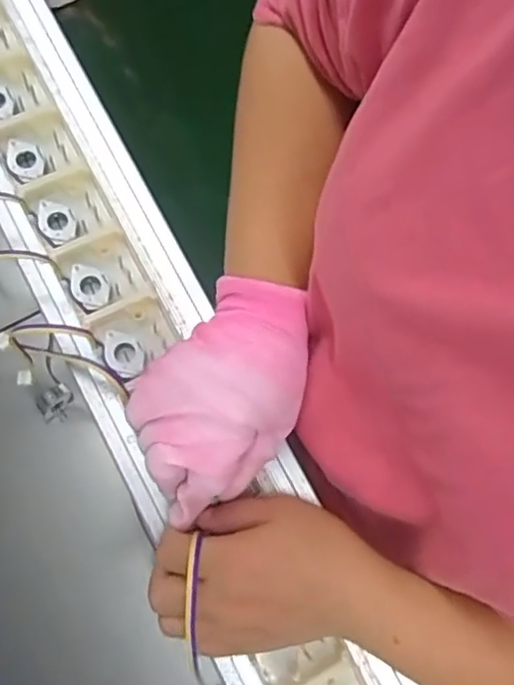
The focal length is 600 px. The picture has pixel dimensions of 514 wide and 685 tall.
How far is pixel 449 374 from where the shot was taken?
0.240 meters

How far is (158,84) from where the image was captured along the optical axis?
4.964 ft

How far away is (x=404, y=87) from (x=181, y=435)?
0.185 metres

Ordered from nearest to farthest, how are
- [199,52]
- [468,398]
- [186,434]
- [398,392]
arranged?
[468,398], [398,392], [186,434], [199,52]

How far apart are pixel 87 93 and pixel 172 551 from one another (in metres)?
0.328

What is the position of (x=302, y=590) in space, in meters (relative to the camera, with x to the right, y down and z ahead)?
(0.023, 0.124, 0.299)

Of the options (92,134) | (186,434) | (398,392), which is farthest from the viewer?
(92,134)

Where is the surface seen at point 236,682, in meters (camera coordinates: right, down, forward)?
(-0.012, 0.201, 0.350)

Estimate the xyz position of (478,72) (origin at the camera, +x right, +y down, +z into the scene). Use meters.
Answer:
(0.073, -0.089, 0.206)

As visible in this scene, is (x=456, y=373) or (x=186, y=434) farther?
(x=186, y=434)

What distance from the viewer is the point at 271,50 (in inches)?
13.68

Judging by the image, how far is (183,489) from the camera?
0.324m

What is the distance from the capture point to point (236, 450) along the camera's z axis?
12.08 inches

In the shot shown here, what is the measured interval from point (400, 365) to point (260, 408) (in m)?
0.082

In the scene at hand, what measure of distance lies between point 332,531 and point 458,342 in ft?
0.440

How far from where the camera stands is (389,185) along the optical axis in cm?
23.6

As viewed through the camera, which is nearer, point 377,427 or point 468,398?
point 468,398

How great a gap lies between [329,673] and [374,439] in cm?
13.9

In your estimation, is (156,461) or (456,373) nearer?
(456,373)

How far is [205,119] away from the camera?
1.541m

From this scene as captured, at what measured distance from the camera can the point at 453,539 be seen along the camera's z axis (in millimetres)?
276

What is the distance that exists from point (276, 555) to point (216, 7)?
4.973 feet

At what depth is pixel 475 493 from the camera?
24.4 cm
